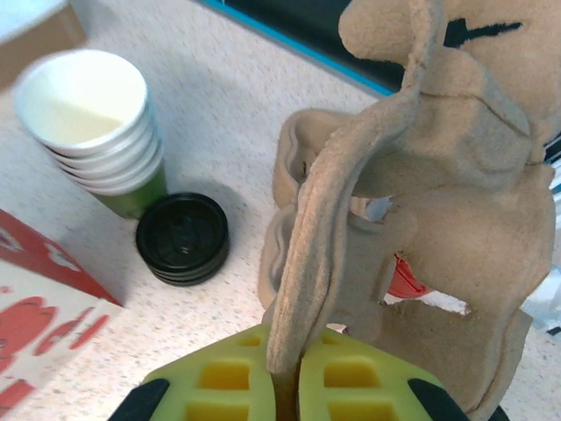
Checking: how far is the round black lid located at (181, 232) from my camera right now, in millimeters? Approx. 351 millimeters.
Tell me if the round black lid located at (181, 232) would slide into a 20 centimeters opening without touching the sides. Yes.
